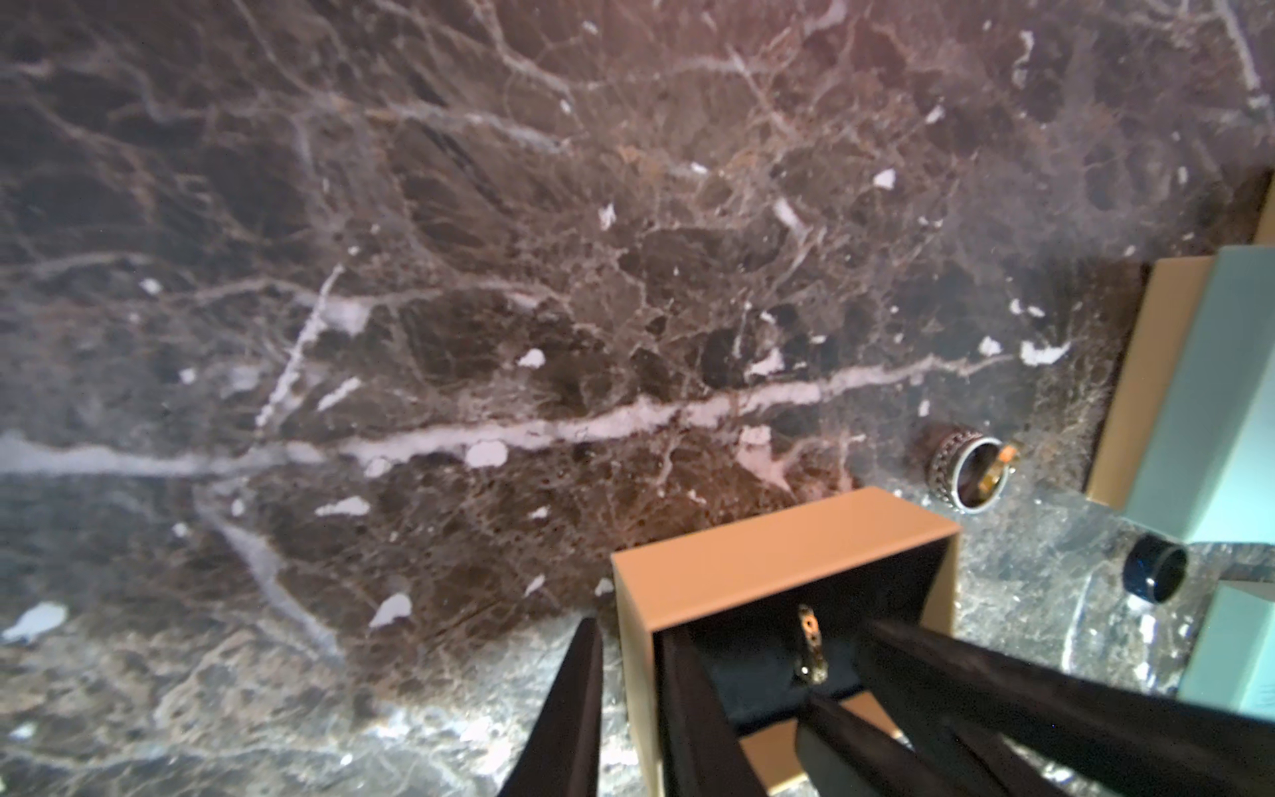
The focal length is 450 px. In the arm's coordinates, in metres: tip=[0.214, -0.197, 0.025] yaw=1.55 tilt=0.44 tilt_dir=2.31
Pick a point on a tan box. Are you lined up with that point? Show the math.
Tan box: at (688, 576)
Where the gripper would land: (626, 639)
Offset right in the image ≈ 0.012 m
Offset up in the image ≈ 0.014 m
Image right, in the arm's axes = (cos(yaw), sin(yaw)) = (cos(1.55), sin(1.55)) = (0.021, 1.000)
Image up, in the arm's axes = (-sin(yaw), cos(yaw)) = (-1.000, 0.021)
Move = offset right × image right + offset up × image up = 0.012 × (0.021, 1.000) + 0.014 × (-1.000, 0.021) = (-0.014, 0.012) m
Target = tip + move = (0.214, -0.197) + (-0.014, 0.012) = (0.200, -0.185) m
Distance to move = √((-0.014)² + 0.012²) = 0.018 m
Lined up (within 0.02 m)? 0.018 < 0.02, so yes
